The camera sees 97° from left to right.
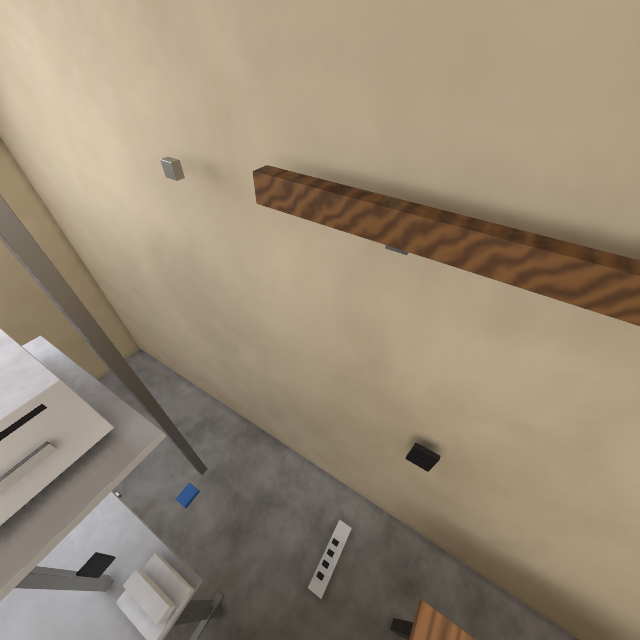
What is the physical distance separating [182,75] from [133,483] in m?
2.37

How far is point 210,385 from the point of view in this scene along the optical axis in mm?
2300

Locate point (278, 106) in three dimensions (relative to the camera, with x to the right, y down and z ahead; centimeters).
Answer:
(-9.4, -48.4, 64.2)

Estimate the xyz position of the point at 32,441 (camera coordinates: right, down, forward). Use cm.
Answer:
(-56.8, 24.0, 56.0)

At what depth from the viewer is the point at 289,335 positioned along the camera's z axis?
3.960 ft

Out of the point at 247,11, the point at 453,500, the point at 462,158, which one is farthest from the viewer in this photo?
the point at 453,500

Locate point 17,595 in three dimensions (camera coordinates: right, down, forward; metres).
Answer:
(-1.122, 1.022, 1.052)

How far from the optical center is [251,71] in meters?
0.63

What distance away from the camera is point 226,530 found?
1.82 meters

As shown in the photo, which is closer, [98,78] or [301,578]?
[98,78]

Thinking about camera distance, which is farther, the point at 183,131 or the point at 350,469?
the point at 350,469

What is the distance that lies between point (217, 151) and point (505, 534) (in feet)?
6.17

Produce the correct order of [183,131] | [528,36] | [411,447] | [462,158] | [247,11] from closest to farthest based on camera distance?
[528,36] → [462,158] → [247,11] → [183,131] → [411,447]

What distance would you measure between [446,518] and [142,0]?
224.1 cm

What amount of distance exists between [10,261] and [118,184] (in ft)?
3.99

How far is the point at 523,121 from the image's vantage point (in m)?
0.45

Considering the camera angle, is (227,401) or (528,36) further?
(227,401)

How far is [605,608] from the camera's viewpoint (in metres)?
1.20

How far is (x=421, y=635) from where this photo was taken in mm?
1040

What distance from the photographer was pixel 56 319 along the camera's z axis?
6.844ft

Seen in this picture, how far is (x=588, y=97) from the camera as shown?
1.323ft

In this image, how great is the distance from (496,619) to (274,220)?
7.797ft

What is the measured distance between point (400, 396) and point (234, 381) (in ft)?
4.11
